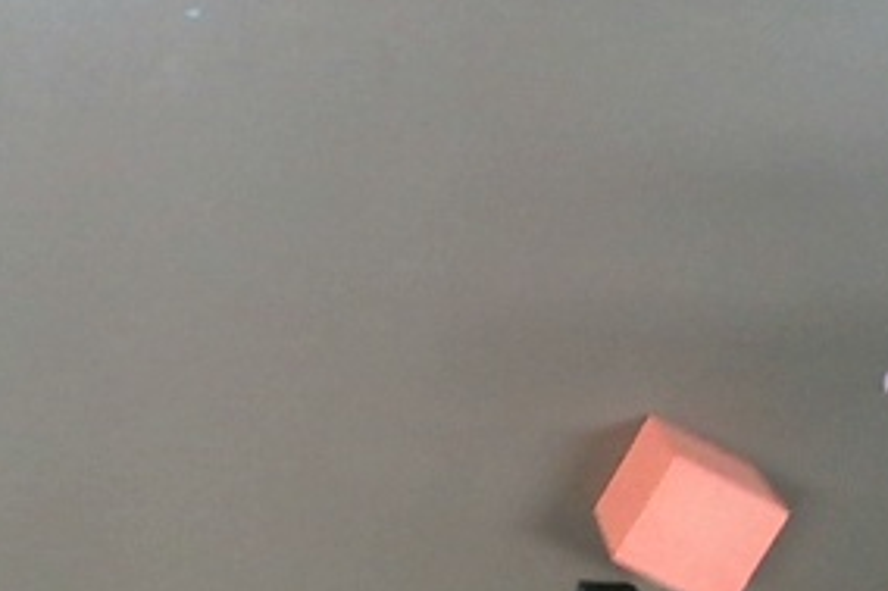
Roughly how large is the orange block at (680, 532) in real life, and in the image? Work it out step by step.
True span ≈ 7.1 cm
Opposite edges: (657, 580), (721, 452)
Span in pixels = √((721 − 657)² + (580 − 452)²) = 143 px
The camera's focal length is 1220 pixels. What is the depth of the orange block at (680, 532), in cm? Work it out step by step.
Distance = focal length × true span / span in pixels = 1220 × 7.1 / 143 = 60.6 cm
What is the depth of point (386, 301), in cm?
63.3
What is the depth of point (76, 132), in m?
0.632
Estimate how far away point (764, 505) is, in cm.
58.1
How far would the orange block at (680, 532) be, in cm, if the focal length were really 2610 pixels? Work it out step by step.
Distance = focal length × true span / span in pixels = 2610 × 7.1 / 143 = 129.6 cm
